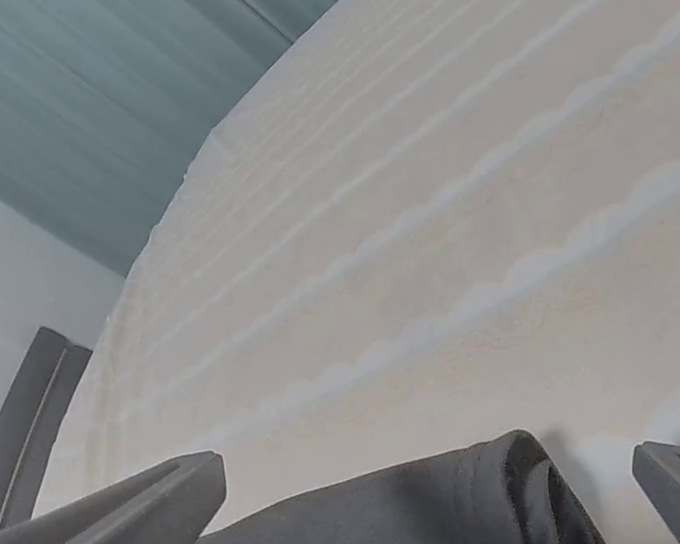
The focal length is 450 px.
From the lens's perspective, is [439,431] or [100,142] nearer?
[439,431]

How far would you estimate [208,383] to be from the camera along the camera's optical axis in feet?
1.127

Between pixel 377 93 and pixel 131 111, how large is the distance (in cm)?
163.1

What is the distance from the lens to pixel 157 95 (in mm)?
1635

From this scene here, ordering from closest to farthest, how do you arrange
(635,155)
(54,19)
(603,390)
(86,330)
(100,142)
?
(603,390) → (635,155) → (54,19) → (100,142) → (86,330)

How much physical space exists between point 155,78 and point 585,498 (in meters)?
1.840

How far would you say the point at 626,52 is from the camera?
172 mm

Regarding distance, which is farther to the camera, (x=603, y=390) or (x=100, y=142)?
(x=100, y=142)

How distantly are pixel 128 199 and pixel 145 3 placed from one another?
2.991 ft

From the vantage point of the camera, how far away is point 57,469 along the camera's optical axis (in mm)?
619

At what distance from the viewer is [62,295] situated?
83.89 inches

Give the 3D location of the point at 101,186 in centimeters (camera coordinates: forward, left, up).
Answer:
(197.2, 110.7, 37.0)

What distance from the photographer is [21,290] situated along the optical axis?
1.991 metres

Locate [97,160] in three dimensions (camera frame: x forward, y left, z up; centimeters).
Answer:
(186.9, 108.3, 46.6)

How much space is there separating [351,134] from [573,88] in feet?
0.730

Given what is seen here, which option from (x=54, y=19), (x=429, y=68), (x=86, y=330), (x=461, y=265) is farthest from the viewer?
(x=86, y=330)

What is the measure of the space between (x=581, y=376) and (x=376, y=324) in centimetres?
11.0

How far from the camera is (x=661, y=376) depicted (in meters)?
0.104

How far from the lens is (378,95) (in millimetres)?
388

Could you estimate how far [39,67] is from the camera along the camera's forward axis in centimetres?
155.1

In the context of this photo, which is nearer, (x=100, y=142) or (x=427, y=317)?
(x=427, y=317)

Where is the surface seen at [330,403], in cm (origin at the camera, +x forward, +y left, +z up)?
(21.6, 0.5, -6.3)

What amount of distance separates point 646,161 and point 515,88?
0.111 meters
